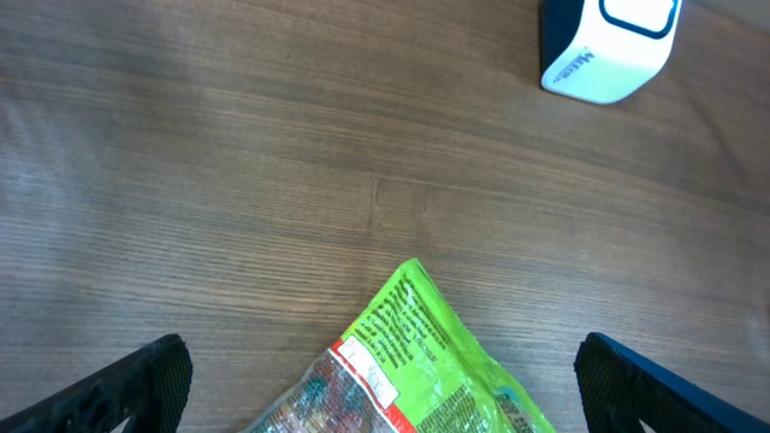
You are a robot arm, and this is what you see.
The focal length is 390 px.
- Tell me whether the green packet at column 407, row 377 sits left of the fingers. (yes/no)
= No
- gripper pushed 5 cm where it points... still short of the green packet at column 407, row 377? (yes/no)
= Yes
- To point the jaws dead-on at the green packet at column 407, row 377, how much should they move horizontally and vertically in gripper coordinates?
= Right 1.3 cm, then down 11.0 cm
